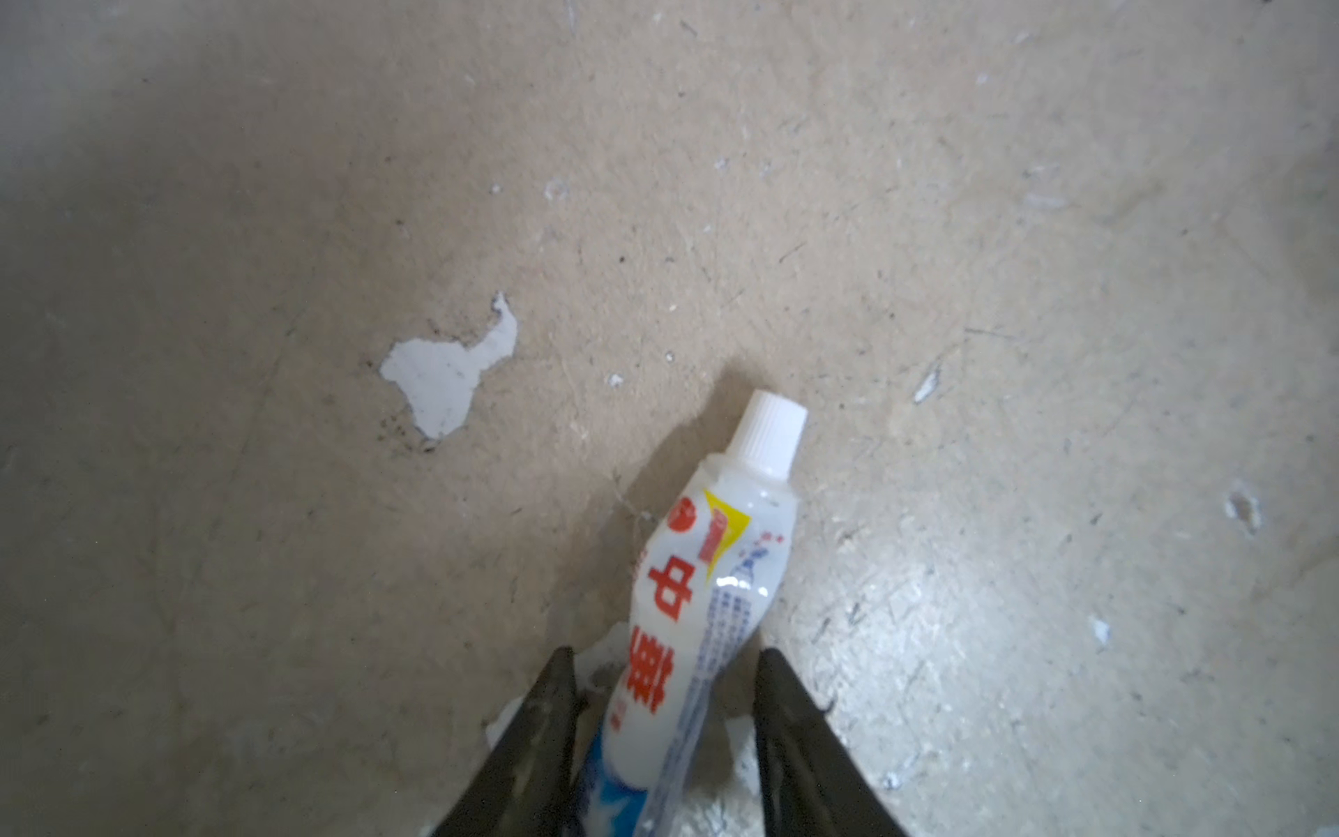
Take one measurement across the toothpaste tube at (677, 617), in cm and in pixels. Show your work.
Real size ≈ 2.1 cm
Edge pixels: (631, 598), (745, 645)
Size in pixels = √((745 - 631)² + (645 - 598)²) = 123 px
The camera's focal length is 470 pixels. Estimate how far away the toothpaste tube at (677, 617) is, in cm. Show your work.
Depth = focal length × real size / size in pixels = 470 × 2.1 / 123 = 8.0 cm
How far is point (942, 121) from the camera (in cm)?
9.8
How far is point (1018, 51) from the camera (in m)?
0.10
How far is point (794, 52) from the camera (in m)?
0.10
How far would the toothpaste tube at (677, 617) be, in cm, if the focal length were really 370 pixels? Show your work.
Depth = focal length × real size / size in pixels = 370 × 2.1 / 123 = 6.3 cm
